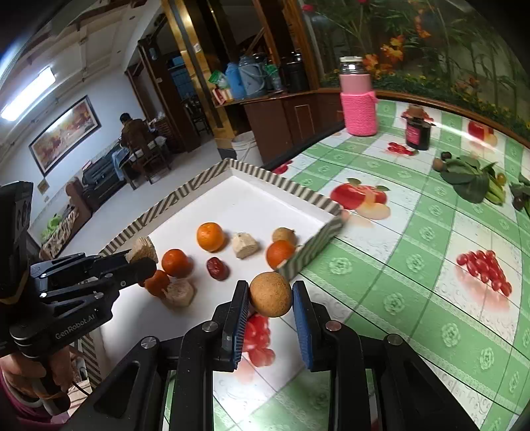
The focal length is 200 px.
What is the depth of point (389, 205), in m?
0.23
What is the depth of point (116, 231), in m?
2.10
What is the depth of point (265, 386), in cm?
13.4
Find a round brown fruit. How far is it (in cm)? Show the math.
Position in the image: (271, 294)
Edges: (270, 272), (270, 317)
Size in the image = 317 - 272 = 45 px
Actual size ≈ 2.7 cm
Distance from the camera = focal length × actual size / size in the image = 200 × 2.7 / 45 = 12.0 cm
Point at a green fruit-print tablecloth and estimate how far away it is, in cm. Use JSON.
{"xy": [414, 298], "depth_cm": 14.6}
